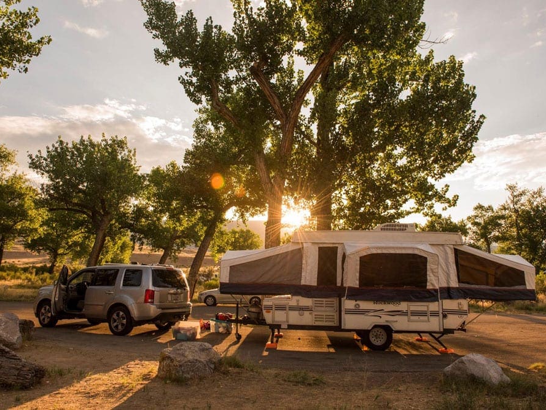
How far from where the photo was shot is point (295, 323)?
11.3m

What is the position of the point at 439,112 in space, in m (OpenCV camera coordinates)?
(7.48, -4.14, 18.70)

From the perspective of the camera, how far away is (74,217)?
31483 millimetres

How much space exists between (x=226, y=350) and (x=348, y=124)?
12.4 m

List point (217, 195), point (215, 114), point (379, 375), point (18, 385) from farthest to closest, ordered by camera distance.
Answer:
point (217, 195) → point (215, 114) → point (379, 375) → point (18, 385)

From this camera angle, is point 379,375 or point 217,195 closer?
point 379,375

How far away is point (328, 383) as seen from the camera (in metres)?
7.22

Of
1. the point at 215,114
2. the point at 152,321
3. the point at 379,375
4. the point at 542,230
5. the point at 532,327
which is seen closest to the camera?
the point at 379,375

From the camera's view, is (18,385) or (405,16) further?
(405,16)

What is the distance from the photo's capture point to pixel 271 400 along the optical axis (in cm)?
612

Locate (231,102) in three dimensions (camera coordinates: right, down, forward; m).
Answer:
(-2.01, -4.92, 19.78)

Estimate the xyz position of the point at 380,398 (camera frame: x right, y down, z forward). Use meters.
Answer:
(1.64, 2.95, 6.35)

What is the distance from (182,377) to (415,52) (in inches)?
722

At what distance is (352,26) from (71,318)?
48.4ft

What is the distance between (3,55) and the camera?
12914 mm

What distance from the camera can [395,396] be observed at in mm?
6449

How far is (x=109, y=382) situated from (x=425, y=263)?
25.6 feet

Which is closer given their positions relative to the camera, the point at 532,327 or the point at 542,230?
the point at 532,327

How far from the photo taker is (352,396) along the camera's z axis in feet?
21.0

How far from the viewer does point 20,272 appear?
42839mm

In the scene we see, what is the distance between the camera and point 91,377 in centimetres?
708

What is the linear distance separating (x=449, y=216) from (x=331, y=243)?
4839 centimetres

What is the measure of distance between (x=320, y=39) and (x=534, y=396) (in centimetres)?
1554
